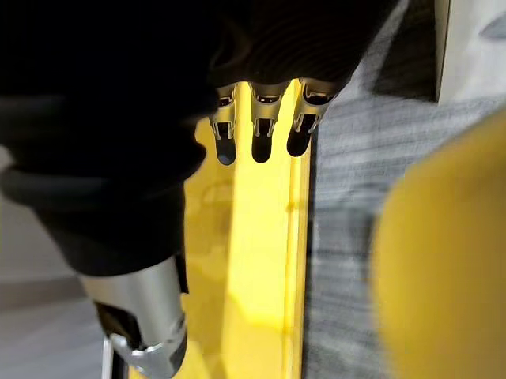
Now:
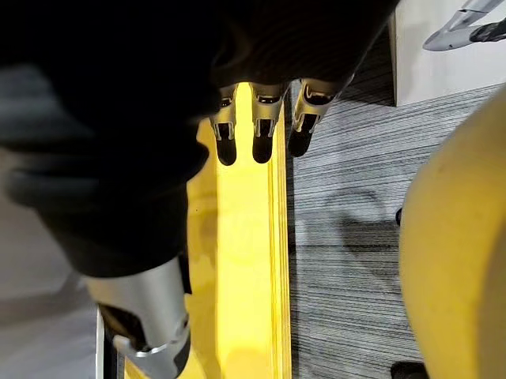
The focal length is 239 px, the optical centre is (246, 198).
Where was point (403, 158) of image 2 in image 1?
hidden
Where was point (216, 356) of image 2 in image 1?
[221, 358]
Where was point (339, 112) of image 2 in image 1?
[372, 107]
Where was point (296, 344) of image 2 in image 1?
[305, 354]
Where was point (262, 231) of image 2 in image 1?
[277, 232]
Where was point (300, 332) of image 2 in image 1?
[310, 342]
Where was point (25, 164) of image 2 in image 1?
on the gripper
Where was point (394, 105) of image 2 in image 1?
[435, 101]
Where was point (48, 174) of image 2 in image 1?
on the gripper
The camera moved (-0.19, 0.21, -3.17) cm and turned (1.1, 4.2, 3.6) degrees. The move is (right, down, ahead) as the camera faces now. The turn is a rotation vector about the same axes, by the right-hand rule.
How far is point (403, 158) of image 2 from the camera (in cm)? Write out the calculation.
Match in image 1: hidden, so can't triangulate
Estimated depth ≈ 53.1 cm
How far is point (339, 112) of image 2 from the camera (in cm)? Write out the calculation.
Match in image 1: (372, 107)
Lens distortion: small
Corrected for the turn = (372, 107) rotated by (-1.1, -4.2, -3.6) degrees = (344, 108)
Shift in x = 344 − 339 = 5 px, too small to triangulate
Estimated depth ≈ 59.9 cm
